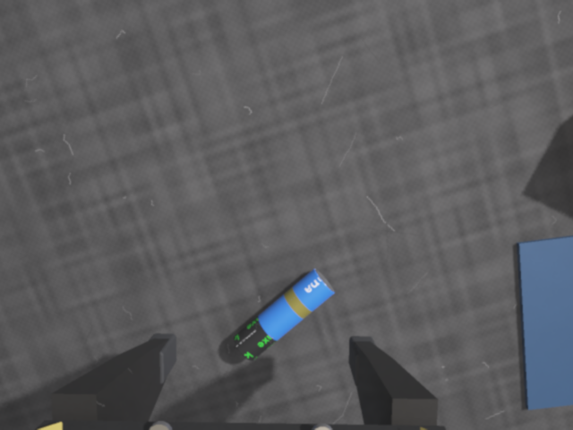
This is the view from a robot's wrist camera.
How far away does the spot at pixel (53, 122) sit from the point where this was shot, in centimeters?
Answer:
18.9
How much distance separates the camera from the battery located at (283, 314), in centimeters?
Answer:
18.7
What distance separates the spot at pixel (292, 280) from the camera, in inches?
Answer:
7.8
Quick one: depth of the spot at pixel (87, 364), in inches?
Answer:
8.1
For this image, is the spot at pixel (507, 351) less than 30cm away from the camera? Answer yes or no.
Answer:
yes
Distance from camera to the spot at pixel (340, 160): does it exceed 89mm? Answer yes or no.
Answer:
yes
